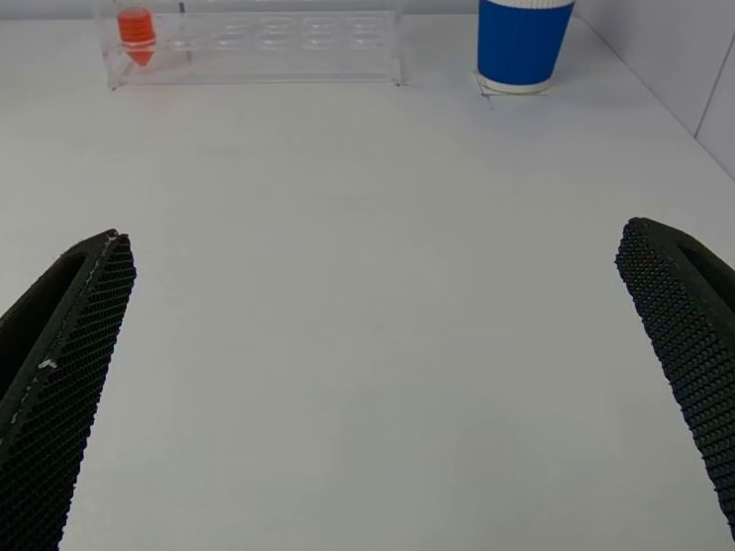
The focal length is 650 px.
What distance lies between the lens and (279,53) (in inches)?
21.36

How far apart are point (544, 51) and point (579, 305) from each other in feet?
0.81

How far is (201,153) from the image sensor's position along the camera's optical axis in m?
0.43

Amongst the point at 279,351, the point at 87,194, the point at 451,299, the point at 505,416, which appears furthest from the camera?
the point at 87,194

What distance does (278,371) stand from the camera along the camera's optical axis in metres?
0.28

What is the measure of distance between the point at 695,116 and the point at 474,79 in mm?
165

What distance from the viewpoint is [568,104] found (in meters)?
0.50

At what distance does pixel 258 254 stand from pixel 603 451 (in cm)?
19.2

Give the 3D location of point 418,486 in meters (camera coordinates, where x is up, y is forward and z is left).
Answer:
(-0.078, 0.241, -0.019)

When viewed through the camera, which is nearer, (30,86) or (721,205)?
(721,205)

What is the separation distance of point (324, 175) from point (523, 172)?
0.13 meters

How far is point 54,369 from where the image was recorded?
0.09 m

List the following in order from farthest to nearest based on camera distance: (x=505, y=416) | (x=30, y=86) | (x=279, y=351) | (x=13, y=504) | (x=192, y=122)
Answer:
(x=30, y=86) > (x=192, y=122) > (x=279, y=351) > (x=505, y=416) > (x=13, y=504)

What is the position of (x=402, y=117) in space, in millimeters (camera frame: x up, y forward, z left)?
(116, 475, -25)

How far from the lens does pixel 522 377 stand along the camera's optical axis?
0.28 metres

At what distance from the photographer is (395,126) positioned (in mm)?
464

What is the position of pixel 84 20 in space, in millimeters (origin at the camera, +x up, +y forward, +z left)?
(260, 635, 289)

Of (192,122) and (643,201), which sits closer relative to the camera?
(643,201)

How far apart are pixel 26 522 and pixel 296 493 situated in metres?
0.17

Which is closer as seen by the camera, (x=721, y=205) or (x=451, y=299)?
(x=451, y=299)

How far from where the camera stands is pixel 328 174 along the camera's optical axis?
0.41 m

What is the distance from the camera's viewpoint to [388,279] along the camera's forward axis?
1.090 feet

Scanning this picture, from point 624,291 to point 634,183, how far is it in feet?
0.36
